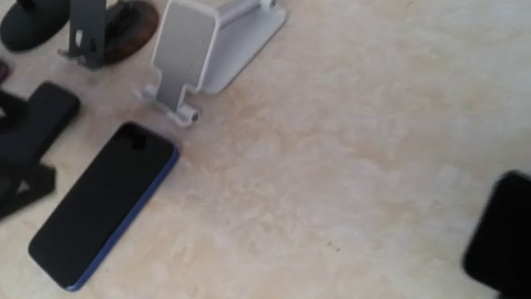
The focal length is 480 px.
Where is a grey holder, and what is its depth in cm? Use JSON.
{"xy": [205, 45], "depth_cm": 38.9}
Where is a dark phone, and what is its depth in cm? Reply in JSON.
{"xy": [498, 253], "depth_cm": 25.1}
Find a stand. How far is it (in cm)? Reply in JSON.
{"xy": [108, 35], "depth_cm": 49.9}
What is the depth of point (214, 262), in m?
0.341
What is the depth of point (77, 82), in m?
0.498
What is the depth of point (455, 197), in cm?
30.8
